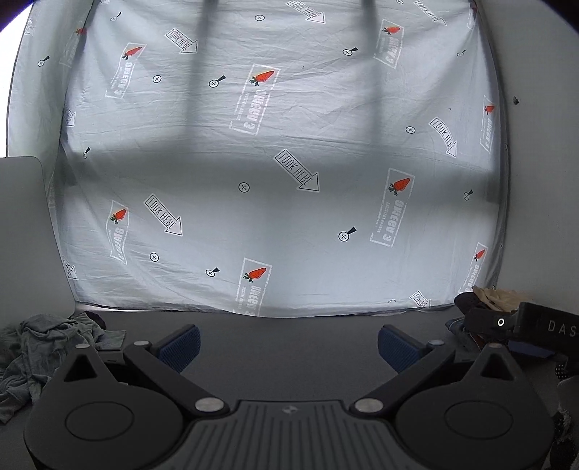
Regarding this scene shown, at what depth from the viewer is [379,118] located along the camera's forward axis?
682 mm

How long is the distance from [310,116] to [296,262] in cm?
42.0

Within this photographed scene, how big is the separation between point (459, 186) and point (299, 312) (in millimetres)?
685

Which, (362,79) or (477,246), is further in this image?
(477,246)

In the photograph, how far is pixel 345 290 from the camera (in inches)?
32.23

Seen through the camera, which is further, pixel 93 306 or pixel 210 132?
pixel 93 306

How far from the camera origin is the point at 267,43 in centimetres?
59.6

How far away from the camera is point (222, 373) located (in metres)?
0.576

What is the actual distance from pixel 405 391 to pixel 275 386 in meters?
0.541

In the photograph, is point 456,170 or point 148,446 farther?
point 456,170

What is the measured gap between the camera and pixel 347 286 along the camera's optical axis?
0.811m

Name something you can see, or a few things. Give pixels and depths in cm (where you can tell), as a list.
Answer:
- grey laptop lid (20, 224)
- dark table (286, 336): 74.6 cm
- crumpled grey-green garment (40, 351)

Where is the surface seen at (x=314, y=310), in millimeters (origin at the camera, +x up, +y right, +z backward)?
(-147, 82, -857)

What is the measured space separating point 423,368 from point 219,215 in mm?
710

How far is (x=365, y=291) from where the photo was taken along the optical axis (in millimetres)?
829

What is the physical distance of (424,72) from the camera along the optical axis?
0.634m

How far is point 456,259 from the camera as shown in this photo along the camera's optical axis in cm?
84.1

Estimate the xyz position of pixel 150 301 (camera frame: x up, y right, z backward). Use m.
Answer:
(-0.127, -0.469, -0.826)
